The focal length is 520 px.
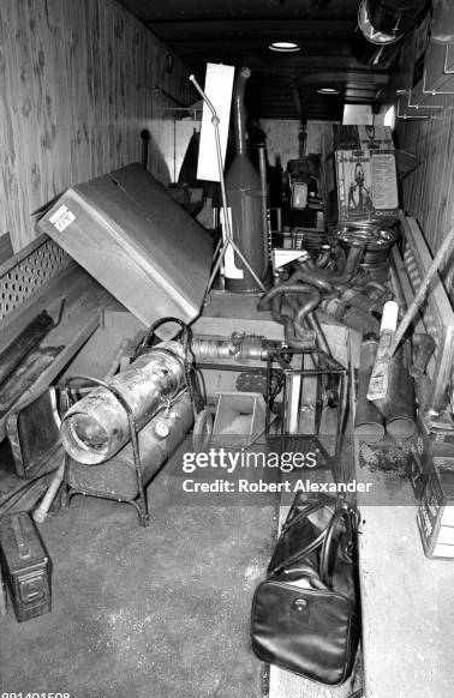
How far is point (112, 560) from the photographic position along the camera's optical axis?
2518 mm

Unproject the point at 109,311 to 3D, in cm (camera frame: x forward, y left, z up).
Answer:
(383, 85, 28)

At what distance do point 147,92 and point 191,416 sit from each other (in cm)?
391

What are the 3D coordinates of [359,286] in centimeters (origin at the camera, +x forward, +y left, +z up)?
(397, -101, 48)

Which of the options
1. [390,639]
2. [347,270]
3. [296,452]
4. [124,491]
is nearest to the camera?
[390,639]

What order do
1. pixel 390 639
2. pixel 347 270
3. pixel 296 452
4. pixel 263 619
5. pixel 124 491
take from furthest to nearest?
pixel 347 270 > pixel 296 452 > pixel 124 491 > pixel 263 619 > pixel 390 639

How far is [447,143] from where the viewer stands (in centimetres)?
325

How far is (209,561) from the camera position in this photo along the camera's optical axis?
251cm

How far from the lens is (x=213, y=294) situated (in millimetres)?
4336

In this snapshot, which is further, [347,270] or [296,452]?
[347,270]

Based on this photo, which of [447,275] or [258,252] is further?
[258,252]

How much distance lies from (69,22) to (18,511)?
3.26 metres

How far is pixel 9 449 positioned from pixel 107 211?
64.4 inches

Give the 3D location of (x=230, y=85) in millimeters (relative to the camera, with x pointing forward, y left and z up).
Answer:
(3978, -23, 2003)

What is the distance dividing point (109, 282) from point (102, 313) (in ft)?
1.43

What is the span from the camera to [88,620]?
2198 millimetres

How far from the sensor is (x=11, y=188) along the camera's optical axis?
121 inches

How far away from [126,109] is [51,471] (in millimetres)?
3528

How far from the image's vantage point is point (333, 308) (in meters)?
3.72

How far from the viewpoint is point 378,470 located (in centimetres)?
233

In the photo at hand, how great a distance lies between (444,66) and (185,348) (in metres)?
2.03

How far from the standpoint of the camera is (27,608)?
2.17 m

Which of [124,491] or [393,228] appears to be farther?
[393,228]
